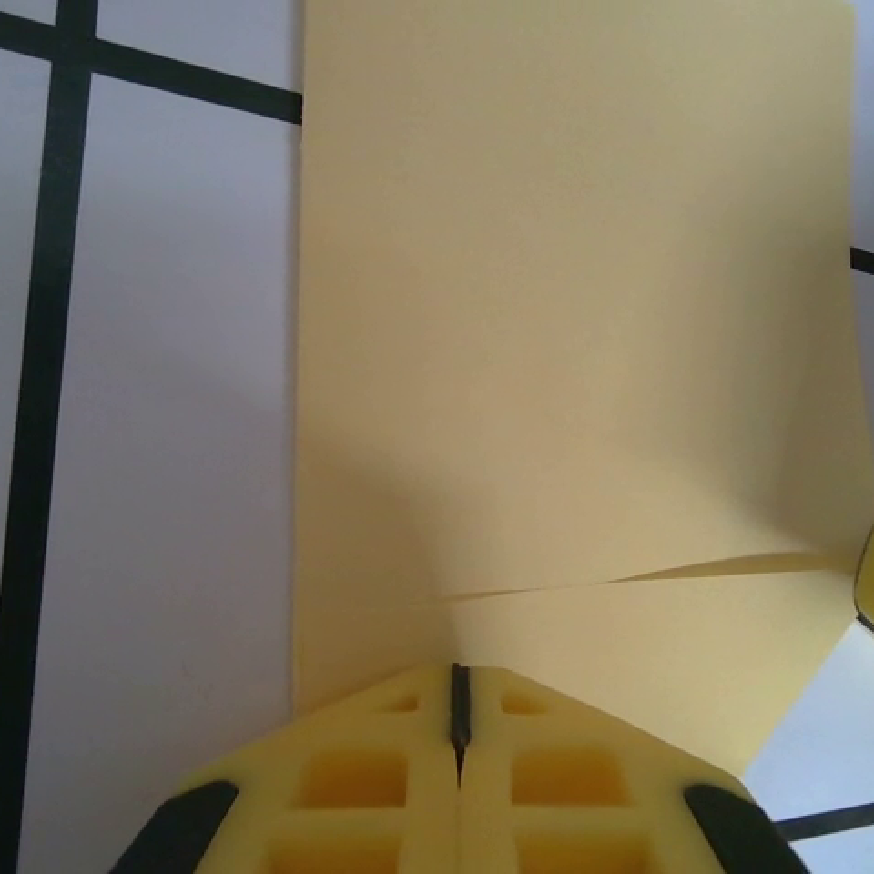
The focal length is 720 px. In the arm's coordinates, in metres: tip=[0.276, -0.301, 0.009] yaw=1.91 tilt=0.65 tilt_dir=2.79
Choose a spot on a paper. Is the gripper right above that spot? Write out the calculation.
Paper: pixel (579, 328)
Spot straight below the gripper: (451, 697)
Gap right in the image ≈ 0.020 m
Gap up in the image ≈ 0.051 m
Image right, in the arm's axes = (cos(yaw), sin(yaw)) = (cos(1.91), sin(1.91)) = (-0.333, 0.943)
Image up, in the arm's axes = (-sin(yaw), cos(yaw)) = (-0.943, -0.333)
Move = gap right · image right + gap up · image up = 0.020 · (-0.333, 0.943) + 0.051 · (-0.943, -0.333) = (-0.055, 0.002) m
Goal = tip + move = (0.276, -0.301) + (-0.055, 0.002) = (0.221, -0.299) m
Length of the move = √((-0.055)² + 0.002²) = 0.055 m
Lined up (within 0.02 m)? 0.055 ≥ 0.02, so no
